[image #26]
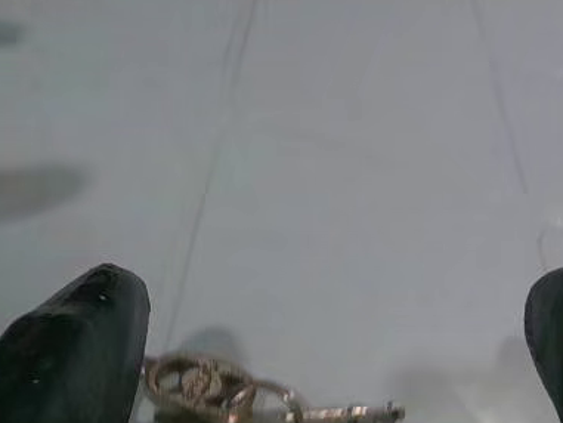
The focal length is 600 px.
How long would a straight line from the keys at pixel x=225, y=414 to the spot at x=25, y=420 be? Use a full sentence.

The distance separating the keys at pixel x=225, y=414 and the spot at x=25, y=420 is roughly 65 millimeters.

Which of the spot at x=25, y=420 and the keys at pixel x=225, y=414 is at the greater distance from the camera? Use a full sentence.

Of the spot at x=25, y=420 and the keys at pixel x=225, y=414, the one with the larger depth is the keys at pixel x=225, y=414.

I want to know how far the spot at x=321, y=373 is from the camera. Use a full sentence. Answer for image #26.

As far as I can tell, the spot at x=321, y=373 is 145 millimeters from the camera.

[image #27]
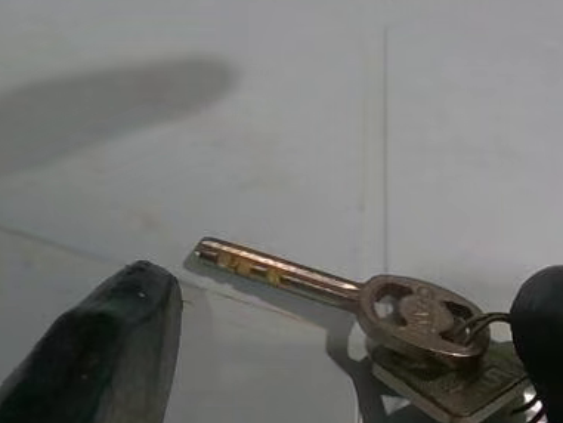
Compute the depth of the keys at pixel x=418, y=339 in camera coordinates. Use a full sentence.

Seen from the camera, the keys at pixel x=418, y=339 lie at a depth of 103 millimeters.

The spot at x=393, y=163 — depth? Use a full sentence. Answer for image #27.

The depth of the spot at x=393, y=163 is 144 millimeters.

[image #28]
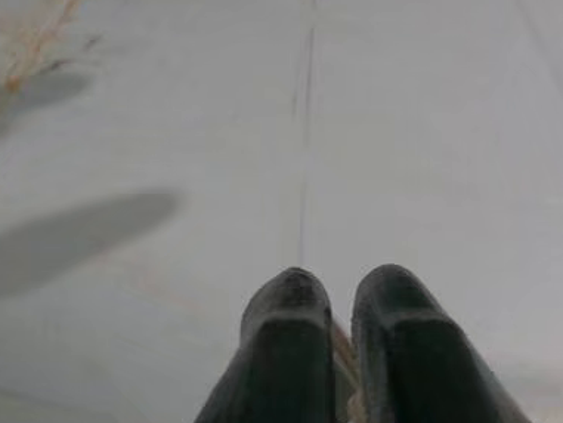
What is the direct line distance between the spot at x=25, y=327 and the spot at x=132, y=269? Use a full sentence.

Between the spot at x=25, y=327 and the spot at x=132, y=269, the distance is 28 millimeters.

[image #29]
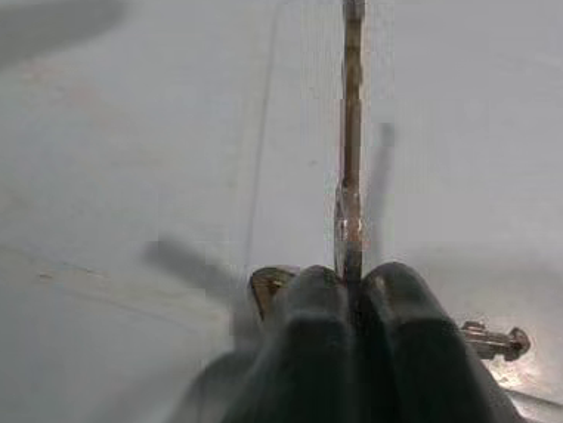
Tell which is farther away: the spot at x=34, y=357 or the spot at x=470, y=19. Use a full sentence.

From the camera's viewpoint, the farther of the spot at x=34, y=357 and the spot at x=470, y=19 is the spot at x=470, y=19.

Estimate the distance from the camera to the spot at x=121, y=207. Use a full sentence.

The spot at x=121, y=207 has a depth from the camera of 124 millimeters.

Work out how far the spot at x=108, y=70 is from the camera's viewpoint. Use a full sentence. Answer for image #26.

The camera's distance to the spot at x=108, y=70 comes out to 210 millimeters.

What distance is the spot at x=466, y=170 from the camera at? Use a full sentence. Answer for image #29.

The range from the camera to the spot at x=466, y=170 is 143 millimeters.

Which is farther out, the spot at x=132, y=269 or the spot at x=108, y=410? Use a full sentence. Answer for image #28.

Comparing the spot at x=132, y=269 with the spot at x=108, y=410, the object at greater depth is the spot at x=132, y=269.

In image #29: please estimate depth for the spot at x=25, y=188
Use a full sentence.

The z-distance from the camera to the spot at x=25, y=188 is 124 millimeters.

